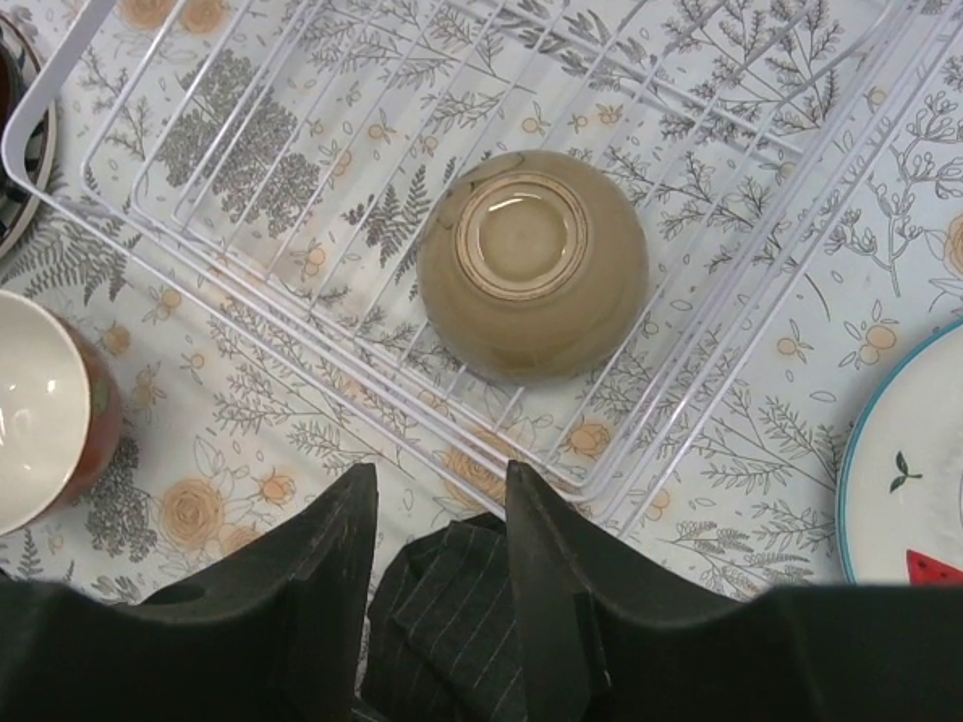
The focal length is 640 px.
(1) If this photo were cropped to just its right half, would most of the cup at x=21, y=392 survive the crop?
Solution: No.
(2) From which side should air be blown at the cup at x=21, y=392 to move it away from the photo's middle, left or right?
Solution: Right.
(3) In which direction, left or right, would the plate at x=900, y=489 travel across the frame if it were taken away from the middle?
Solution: Right.
